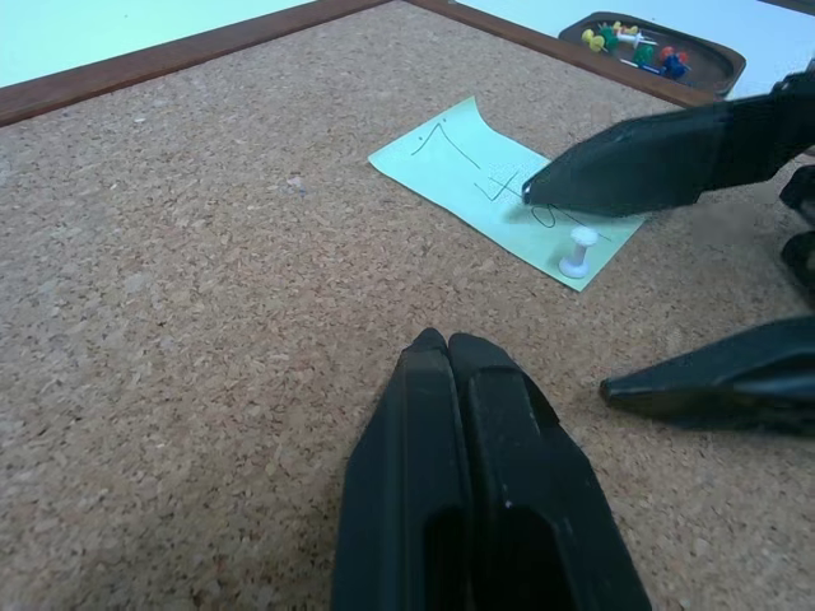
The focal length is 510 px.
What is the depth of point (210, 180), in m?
0.140
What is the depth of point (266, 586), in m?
0.076
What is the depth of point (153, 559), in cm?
7.6
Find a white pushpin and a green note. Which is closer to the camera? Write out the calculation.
White pushpin: at (573, 266), depth ≈ 13.1 cm
Green note: at (460, 164), depth ≈ 15.9 cm
Comparison: 13.1 < 15.9
Closer to the camera: white pushpin
